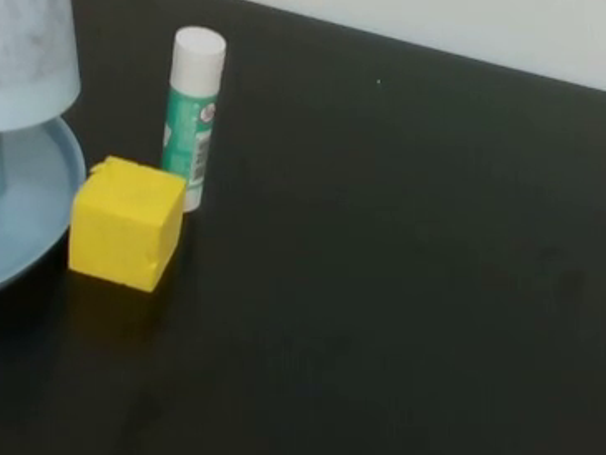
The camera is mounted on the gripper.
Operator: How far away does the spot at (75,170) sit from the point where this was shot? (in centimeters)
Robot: 42 cm
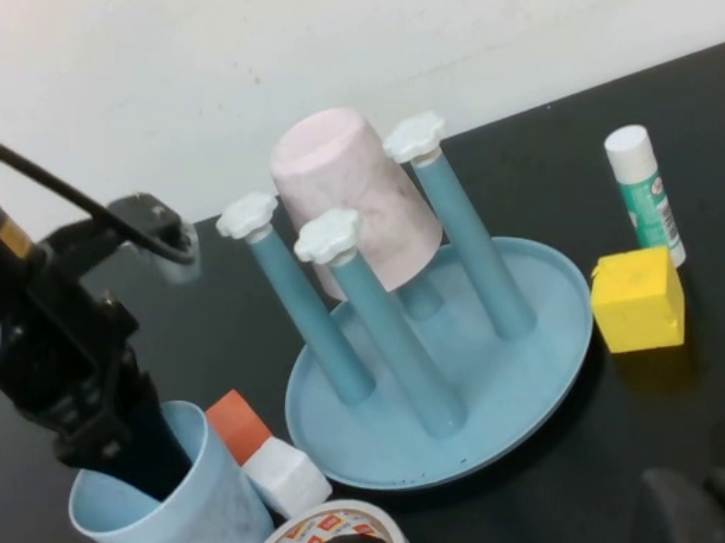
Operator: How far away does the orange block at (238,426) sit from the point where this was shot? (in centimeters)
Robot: 43 cm
